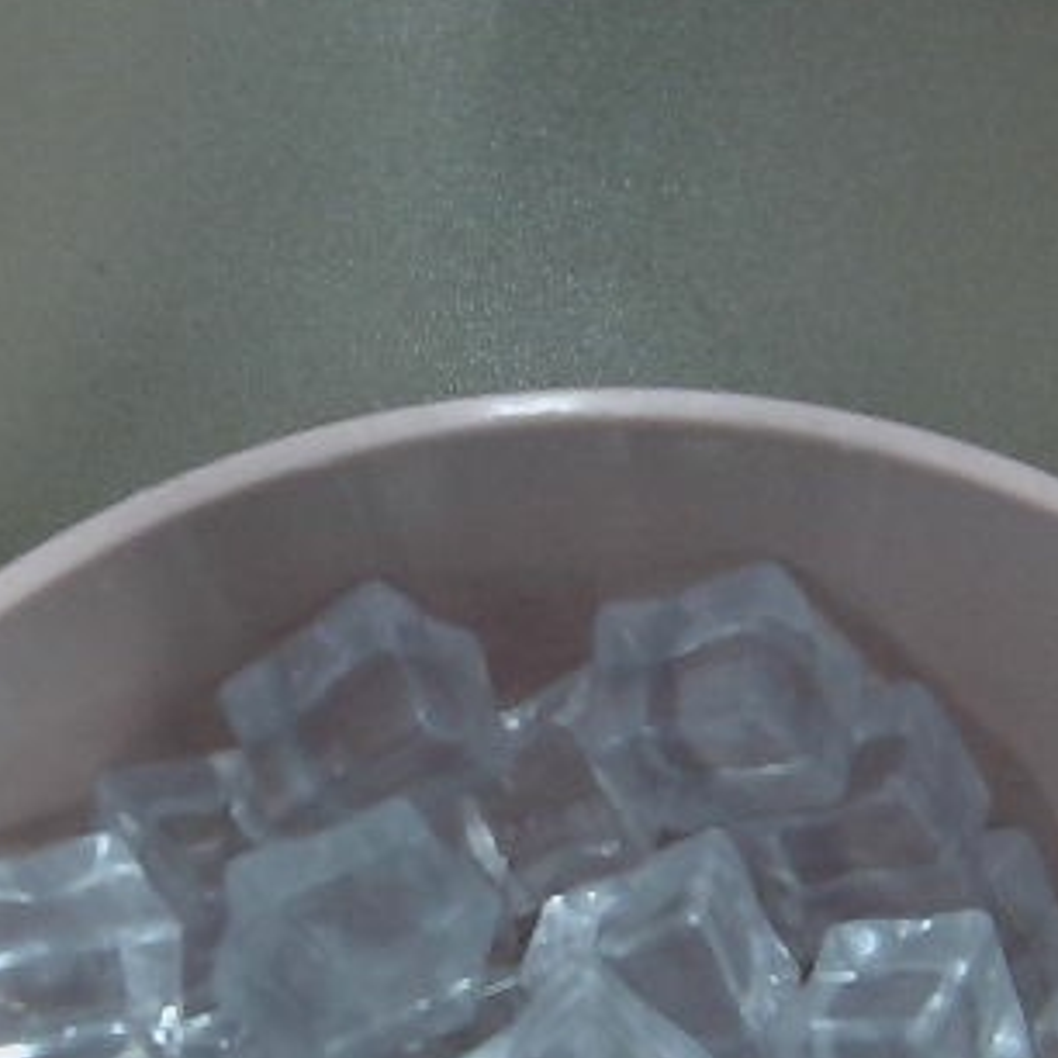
- The ice @ (337, 945) width?
1: 13.0 cm
2: 3.2 cm
3: 6.4 cm
4: 26.4 cm
- 2: 3.2 cm
- Depth estimate for the ice @ (337, 945), please.
1: 9.1 cm
2: 17.3 cm
- 2: 17.3 cm
